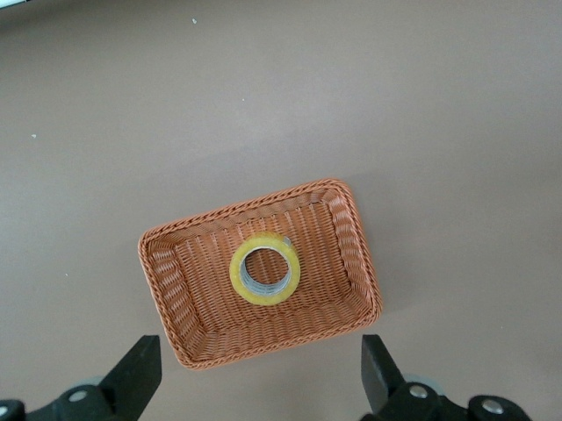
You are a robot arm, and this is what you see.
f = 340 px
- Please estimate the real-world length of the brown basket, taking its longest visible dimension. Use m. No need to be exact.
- around 0.34 meters
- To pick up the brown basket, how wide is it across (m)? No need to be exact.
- around 0.24 meters
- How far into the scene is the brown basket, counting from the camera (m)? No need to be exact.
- around 0.60 meters
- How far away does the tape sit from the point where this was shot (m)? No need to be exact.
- around 0.54 meters
